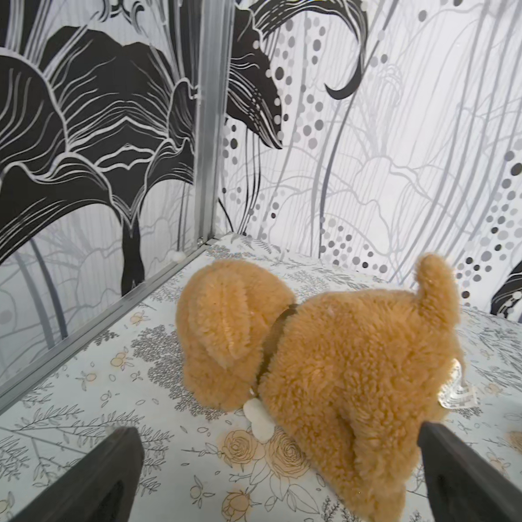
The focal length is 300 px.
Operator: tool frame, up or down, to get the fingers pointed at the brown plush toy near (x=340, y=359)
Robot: down
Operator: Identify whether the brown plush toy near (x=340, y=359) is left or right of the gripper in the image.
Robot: right
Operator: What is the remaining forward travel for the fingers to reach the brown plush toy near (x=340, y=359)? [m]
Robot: 0.088
